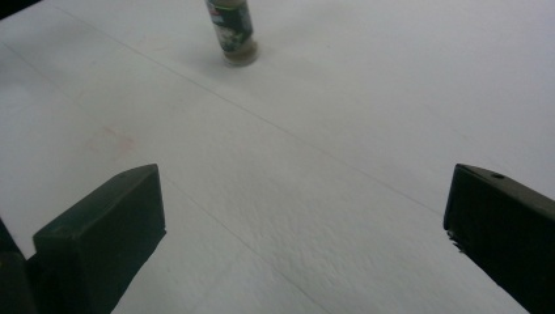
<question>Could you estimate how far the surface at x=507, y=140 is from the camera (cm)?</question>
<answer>21.3cm.</answer>
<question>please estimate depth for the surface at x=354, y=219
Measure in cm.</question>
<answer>19.5cm.</answer>
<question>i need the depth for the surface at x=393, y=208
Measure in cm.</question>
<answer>19.5cm.</answer>
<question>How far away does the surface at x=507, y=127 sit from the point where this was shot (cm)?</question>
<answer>21.9cm.</answer>
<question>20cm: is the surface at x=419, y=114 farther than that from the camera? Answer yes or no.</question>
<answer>Yes.</answer>
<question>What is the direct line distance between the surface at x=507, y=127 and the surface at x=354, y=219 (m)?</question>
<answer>0.144m.</answer>
